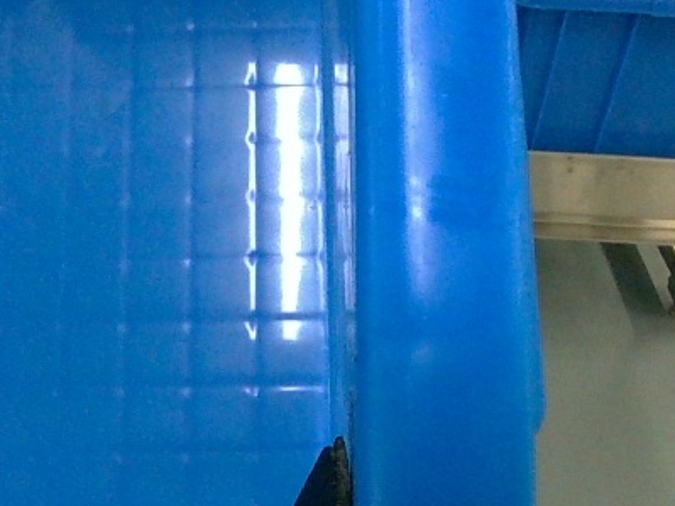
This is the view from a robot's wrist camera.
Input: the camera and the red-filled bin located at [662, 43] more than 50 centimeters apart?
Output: yes
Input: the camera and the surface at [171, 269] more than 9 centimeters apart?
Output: yes
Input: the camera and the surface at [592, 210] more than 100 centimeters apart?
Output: no
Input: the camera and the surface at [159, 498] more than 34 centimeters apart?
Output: no
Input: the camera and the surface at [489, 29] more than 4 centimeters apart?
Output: yes
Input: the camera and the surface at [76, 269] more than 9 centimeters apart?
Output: yes
